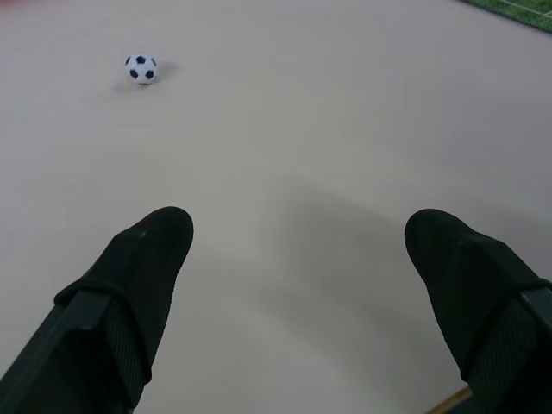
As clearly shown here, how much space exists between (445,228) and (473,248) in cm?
1.4

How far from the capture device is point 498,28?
243 mm

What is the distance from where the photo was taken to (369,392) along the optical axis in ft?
0.376

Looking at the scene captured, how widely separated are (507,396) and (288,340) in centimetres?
8.0

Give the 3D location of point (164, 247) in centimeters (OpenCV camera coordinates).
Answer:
(-2.8, 1.0, 8.5)

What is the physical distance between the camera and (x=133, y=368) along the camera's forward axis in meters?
0.067

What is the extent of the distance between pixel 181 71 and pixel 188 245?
8.79 inches

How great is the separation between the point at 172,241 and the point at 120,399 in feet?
0.127

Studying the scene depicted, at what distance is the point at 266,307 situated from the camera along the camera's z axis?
139 mm

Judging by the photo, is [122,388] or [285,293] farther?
[285,293]

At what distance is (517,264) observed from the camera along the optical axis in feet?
0.221

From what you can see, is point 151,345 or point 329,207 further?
point 329,207

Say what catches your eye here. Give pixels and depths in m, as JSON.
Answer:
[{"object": "soccer ball", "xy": [141, 69], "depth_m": 0.277}]

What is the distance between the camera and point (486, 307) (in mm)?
68

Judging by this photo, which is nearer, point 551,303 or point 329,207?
point 551,303

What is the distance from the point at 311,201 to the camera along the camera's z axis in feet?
0.579

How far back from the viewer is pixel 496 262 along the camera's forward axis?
0.222 feet

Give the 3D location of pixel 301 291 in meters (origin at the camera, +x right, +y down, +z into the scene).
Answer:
(0.011, 0.036, 0.144)
